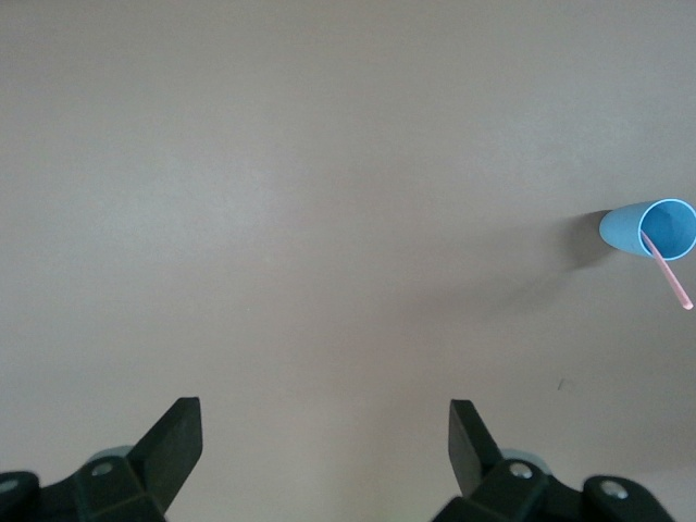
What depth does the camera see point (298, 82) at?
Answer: Point (298, 82) sits about 59.5 centimeters away.
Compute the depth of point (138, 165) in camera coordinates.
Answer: The depth is 60.4 centimeters.
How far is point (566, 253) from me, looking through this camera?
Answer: Close to 63.0 centimeters.
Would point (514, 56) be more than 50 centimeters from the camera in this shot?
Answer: Yes.
